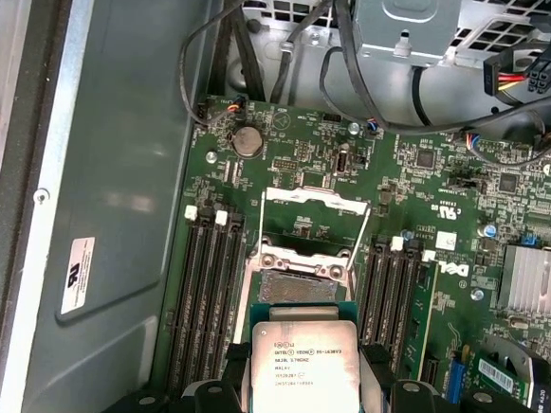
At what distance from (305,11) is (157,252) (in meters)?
0.189

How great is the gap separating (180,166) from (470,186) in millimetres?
197

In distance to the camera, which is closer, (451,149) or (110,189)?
(110,189)

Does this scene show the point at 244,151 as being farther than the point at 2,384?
Yes

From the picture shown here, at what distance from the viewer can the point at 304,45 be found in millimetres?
280

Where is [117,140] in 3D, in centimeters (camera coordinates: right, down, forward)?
(-7.0, -2.9, 16.8)

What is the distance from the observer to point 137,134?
0.185 metres

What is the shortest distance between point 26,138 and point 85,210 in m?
0.043

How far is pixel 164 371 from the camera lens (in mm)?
260

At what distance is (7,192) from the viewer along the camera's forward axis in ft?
0.375

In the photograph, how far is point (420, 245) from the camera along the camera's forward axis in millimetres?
241

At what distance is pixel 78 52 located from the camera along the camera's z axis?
116 millimetres

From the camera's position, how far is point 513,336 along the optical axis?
247mm

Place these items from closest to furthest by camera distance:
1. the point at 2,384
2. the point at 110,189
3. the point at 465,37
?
the point at 2,384 → the point at 110,189 → the point at 465,37

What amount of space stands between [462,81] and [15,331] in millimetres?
298

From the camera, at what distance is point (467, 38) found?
9.81 inches

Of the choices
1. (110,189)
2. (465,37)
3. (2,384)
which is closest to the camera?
(2,384)

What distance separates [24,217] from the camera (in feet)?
0.378

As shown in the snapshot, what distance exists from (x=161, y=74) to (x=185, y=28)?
0.042 m

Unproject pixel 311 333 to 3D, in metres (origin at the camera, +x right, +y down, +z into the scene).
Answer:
(0.014, 0.051, 0.148)

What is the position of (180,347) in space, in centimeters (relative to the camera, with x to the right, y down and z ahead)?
(-6.6, 9.8, 25.9)

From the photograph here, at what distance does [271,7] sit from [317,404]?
242 millimetres

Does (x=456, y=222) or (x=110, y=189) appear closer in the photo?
(x=110, y=189)
